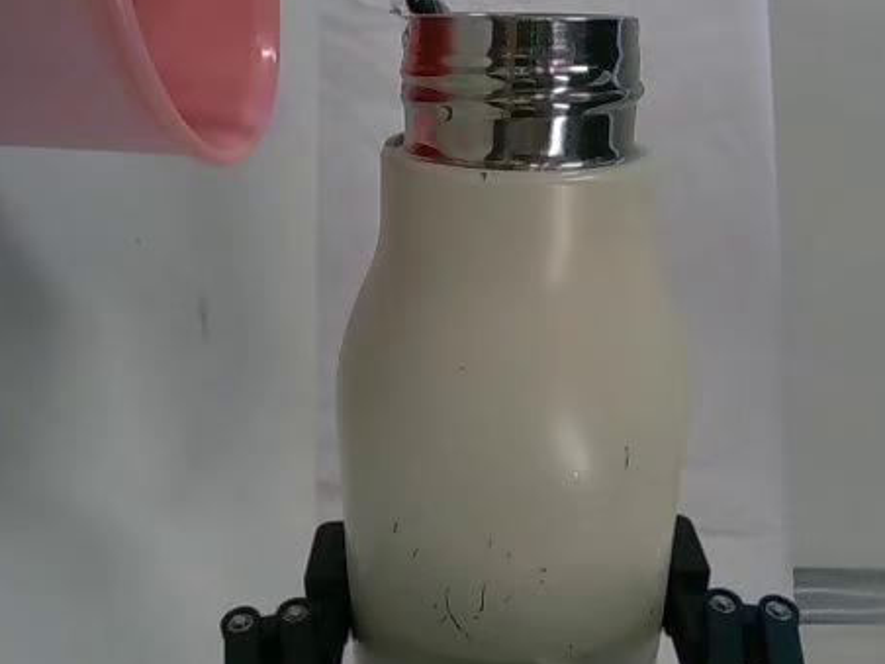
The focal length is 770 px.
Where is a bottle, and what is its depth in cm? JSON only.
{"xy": [513, 365], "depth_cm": 12.0}
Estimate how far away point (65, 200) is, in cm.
22.4
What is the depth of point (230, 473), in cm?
33.8
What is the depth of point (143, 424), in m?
0.27
